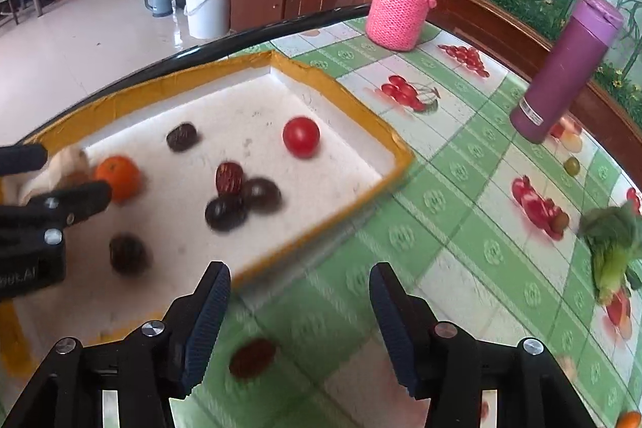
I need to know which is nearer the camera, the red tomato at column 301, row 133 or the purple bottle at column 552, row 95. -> red tomato
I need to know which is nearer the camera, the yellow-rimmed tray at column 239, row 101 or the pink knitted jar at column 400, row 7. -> yellow-rimmed tray
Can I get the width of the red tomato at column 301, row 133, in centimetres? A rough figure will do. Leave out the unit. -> 3
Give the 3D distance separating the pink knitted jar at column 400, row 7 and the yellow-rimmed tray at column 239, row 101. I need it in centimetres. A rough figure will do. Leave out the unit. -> 24
